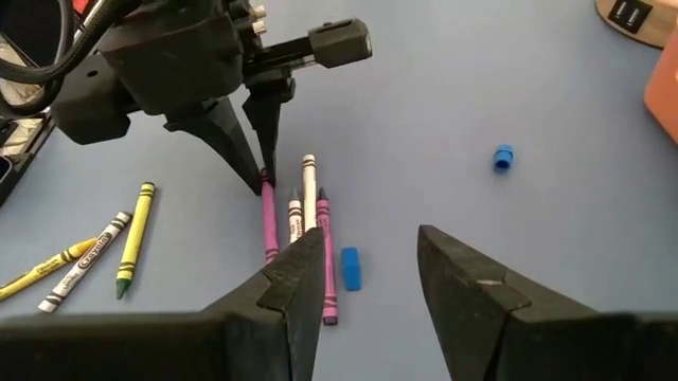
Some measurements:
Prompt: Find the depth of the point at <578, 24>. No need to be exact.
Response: Estimated at 296 mm.

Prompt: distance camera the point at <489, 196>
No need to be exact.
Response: Approximately 221 mm.

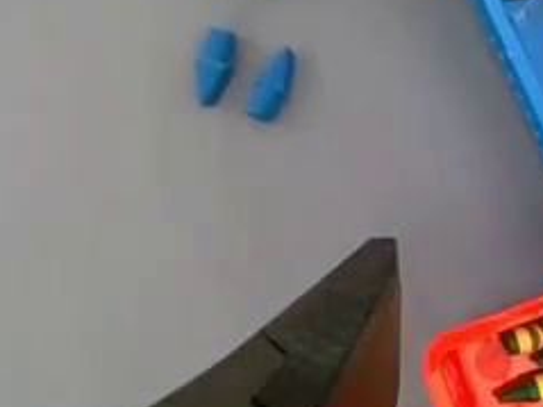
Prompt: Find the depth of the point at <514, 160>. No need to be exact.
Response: Estimated at 239 mm.

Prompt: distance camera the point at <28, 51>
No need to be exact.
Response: Approximately 248 mm.

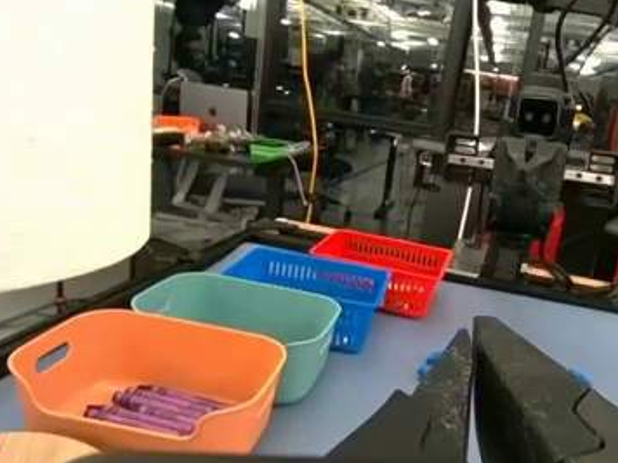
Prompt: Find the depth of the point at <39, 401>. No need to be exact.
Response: Estimated at 389 mm.

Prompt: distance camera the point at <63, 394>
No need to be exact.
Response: Approximately 410 mm.

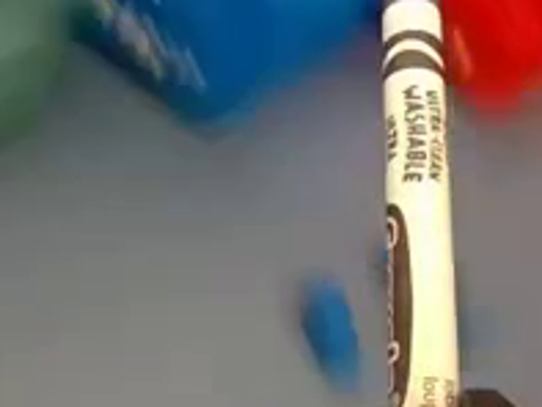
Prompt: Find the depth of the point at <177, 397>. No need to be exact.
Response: Estimated at 192 mm.

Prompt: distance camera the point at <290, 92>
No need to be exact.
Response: Approximately 288 mm.

